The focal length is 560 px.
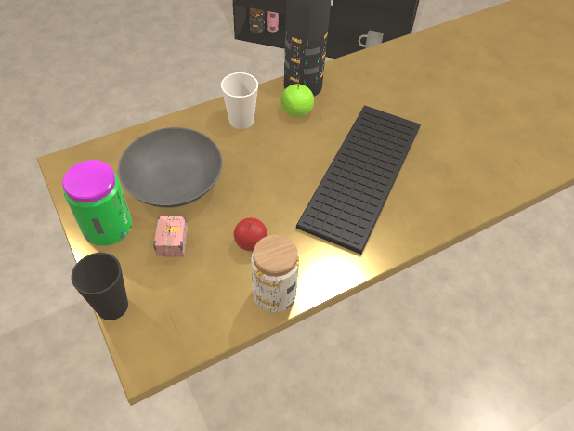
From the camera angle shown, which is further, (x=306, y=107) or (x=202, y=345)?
(x=306, y=107)

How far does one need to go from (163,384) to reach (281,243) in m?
0.28

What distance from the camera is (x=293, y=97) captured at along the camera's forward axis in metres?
1.16

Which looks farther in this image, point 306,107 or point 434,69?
point 434,69

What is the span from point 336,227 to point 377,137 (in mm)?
248

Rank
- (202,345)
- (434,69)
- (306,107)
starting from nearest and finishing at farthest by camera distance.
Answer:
1. (202,345)
2. (306,107)
3. (434,69)

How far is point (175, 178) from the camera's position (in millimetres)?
1098

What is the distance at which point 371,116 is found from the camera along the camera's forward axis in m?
1.20

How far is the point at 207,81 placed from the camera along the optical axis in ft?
7.90

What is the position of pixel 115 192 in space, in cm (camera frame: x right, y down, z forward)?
(-28.2, -3.8, 92.8)

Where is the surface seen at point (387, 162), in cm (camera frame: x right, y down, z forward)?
(20.4, -10.8, 112.6)

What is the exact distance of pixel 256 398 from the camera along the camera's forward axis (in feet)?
5.32

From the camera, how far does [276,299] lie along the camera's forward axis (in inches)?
35.39

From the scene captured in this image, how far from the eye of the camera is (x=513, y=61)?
134.6cm

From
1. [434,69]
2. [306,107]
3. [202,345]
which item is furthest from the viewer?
[434,69]

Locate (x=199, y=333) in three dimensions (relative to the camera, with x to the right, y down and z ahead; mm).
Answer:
(-142, 191, 917)

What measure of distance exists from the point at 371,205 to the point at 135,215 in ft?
1.45

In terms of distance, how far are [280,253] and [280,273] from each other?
3.3cm

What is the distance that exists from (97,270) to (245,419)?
862mm

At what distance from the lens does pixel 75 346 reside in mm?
1699

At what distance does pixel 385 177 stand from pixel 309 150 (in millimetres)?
169

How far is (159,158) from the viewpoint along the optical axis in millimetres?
1119
